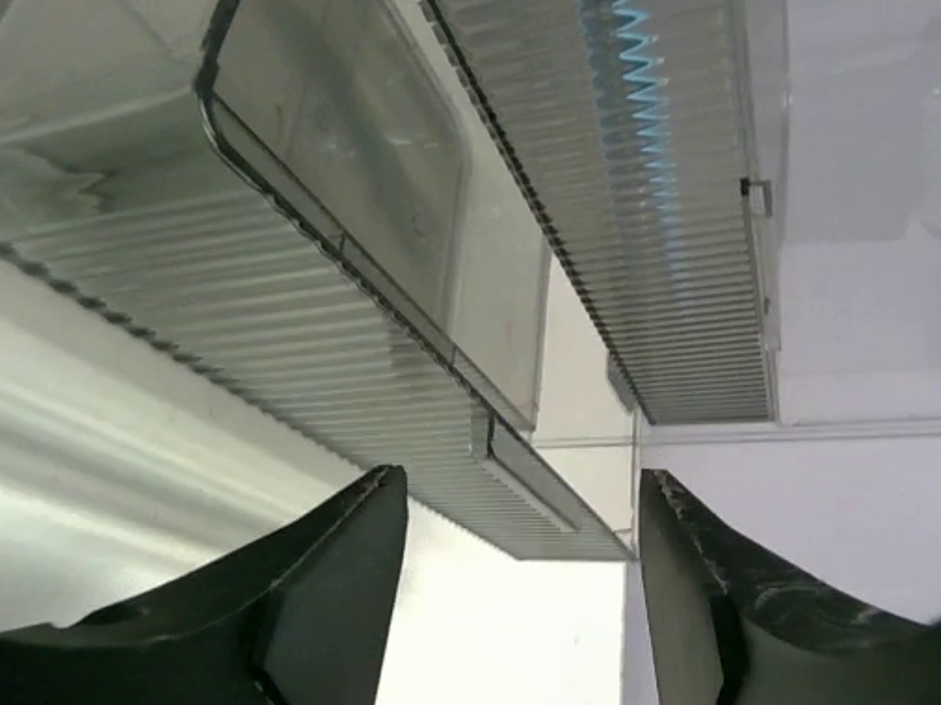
Q1. how far do the fingers have to go forward to get to the drawer fronts located at [525, 488]
I need it in cm. Leave out the unit.
A1. 1.8

